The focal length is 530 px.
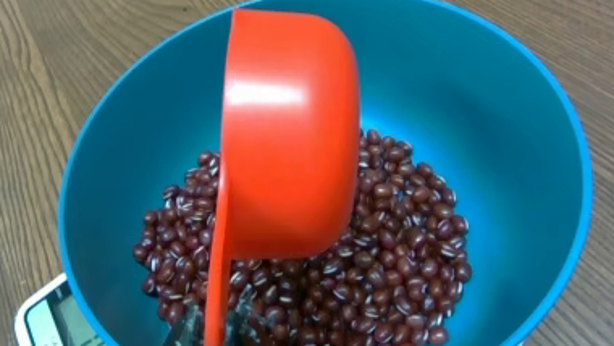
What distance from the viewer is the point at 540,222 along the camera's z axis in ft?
0.574

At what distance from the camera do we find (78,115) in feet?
1.123

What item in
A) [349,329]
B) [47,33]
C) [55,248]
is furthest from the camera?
[47,33]

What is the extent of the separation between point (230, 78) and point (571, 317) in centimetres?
19.6

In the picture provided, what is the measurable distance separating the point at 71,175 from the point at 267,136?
104mm

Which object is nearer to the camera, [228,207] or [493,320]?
[228,207]

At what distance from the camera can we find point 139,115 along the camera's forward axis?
21.3 centimetres

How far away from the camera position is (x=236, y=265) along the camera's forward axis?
197mm

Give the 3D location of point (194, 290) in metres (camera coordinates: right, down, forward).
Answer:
(-0.042, 0.043, 0.191)

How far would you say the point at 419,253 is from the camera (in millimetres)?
208

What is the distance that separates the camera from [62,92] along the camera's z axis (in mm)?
360

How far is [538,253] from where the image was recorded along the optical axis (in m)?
0.168

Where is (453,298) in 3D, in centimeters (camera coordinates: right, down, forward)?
(5.1, 4.4, 19.8)

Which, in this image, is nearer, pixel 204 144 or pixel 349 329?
pixel 349 329

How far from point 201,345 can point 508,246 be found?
0.141m

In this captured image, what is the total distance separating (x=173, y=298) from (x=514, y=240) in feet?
0.396

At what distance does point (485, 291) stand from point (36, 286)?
221mm

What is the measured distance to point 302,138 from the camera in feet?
0.354

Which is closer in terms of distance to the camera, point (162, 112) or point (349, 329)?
point (349, 329)

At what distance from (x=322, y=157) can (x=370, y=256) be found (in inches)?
3.99

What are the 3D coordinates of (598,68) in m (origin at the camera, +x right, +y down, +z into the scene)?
(0.162, -0.059, 0.317)

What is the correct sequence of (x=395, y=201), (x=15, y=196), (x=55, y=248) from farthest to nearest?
(x=15, y=196) → (x=55, y=248) → (x=395, y=201)

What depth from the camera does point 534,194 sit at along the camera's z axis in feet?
0.604
